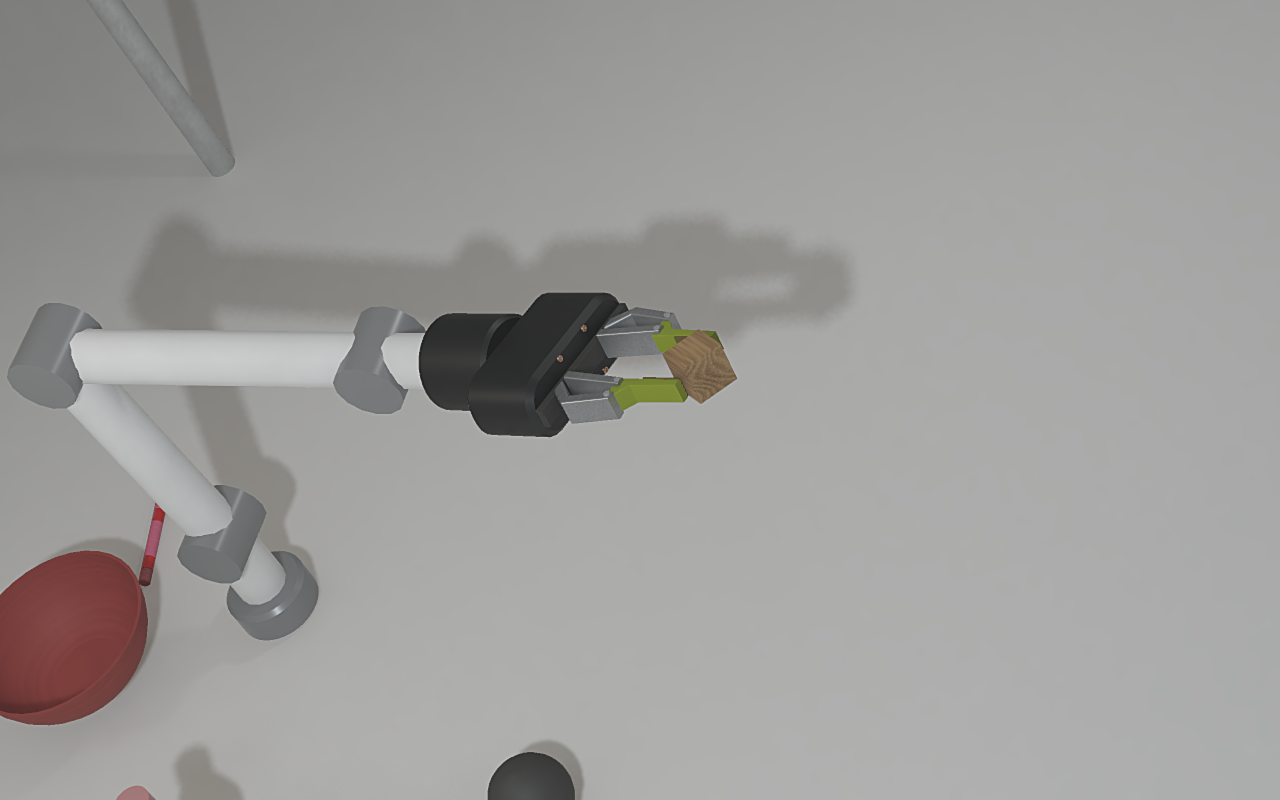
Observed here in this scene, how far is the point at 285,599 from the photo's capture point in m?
2.417

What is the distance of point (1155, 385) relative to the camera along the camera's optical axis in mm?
2251

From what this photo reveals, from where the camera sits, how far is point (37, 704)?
248.6 centimetres

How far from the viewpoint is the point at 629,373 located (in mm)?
2478

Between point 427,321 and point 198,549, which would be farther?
point 427,321

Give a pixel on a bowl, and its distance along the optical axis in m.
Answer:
(69, 637), 2.529 m

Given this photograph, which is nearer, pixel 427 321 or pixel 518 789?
pixel 518 789

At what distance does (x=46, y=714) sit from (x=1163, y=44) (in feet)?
3.621

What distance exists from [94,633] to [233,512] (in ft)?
0.781

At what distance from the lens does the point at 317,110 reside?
2.872m

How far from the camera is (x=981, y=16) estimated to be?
258.8cm

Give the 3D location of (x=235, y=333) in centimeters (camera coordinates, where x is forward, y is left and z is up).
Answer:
(219.8, 30.8, 5.1)

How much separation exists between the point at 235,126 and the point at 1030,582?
109.3 cm

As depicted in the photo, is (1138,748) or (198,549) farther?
(198,549)

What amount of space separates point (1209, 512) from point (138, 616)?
0.895 metres

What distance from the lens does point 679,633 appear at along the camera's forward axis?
2.278 metres

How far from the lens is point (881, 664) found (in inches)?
86.00

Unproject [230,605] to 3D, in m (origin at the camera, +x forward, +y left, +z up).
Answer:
(2.438, 0.346, -0.174)
